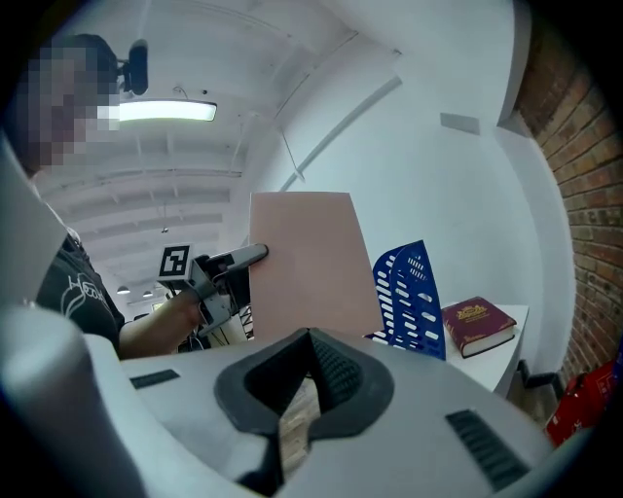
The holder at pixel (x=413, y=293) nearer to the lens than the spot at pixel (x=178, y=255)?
no

